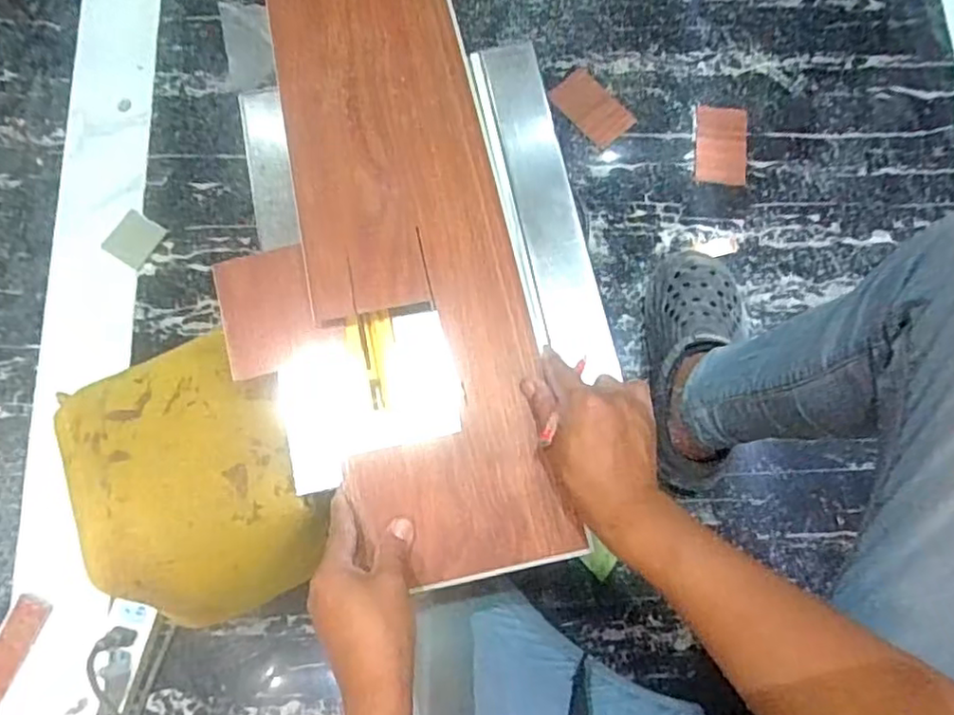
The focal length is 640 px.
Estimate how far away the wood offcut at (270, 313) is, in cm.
57.6
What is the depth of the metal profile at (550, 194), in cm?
60.2
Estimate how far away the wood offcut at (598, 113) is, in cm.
93.3
